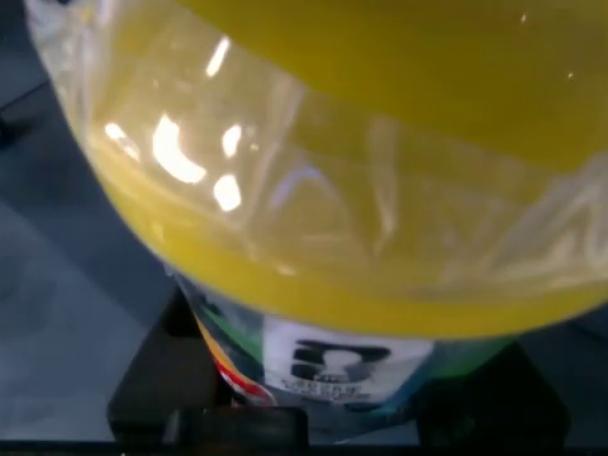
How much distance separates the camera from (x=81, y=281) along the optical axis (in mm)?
275

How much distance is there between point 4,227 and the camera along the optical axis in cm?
31.2

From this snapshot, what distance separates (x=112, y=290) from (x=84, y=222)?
0.075 m

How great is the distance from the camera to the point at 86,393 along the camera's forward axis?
22.6cm

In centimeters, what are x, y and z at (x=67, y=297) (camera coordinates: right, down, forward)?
(-15.8, 4.6, 26.8)

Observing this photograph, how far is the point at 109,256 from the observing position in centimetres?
28.7

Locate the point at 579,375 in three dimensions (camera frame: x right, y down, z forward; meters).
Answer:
(0.139, 0.075, 0.220)

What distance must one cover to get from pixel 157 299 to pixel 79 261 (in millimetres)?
74

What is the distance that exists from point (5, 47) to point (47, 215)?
323 mm

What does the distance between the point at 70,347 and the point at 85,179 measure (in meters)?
0.155

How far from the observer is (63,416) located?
0.718ft

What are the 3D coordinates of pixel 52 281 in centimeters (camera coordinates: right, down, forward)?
(-17.4, 3.7, 27.6)

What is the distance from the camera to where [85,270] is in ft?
0.921

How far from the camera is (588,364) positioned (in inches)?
8.80

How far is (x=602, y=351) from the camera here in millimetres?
228

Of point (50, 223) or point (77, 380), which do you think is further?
point (50, 223)

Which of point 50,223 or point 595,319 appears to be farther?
point 50,223

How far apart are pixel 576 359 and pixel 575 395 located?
0.066 feet

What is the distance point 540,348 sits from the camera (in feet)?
0.749
